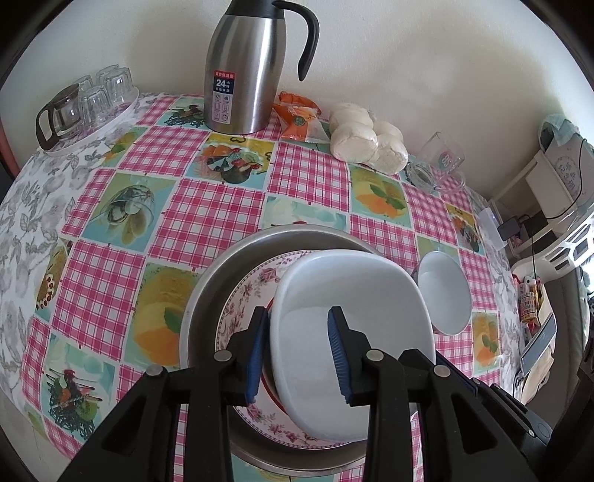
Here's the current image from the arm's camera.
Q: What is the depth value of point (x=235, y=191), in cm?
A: 29.1
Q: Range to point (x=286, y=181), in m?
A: 0.318
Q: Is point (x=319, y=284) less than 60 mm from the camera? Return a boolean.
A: False
